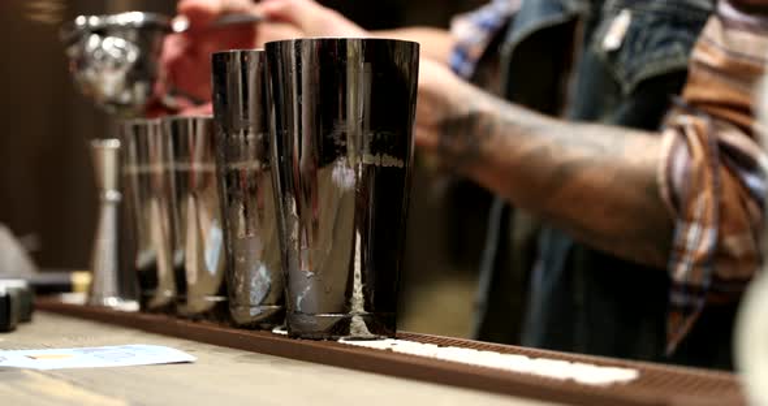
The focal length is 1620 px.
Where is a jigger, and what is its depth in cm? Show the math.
Pixel: (109, 234)
Opposite edges: (104, 139), (113, 307)
Apparent size = √((113 - 104)² + (307 - 139)²) = 168 px
Real size ≈ 11.4 cm
Distance from the camera = focal length · real size / apparent size = 1620 · 11.4 / 168 = 109.9 cm
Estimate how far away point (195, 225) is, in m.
0.867
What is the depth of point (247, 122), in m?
0.816
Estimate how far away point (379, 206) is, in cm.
77.4
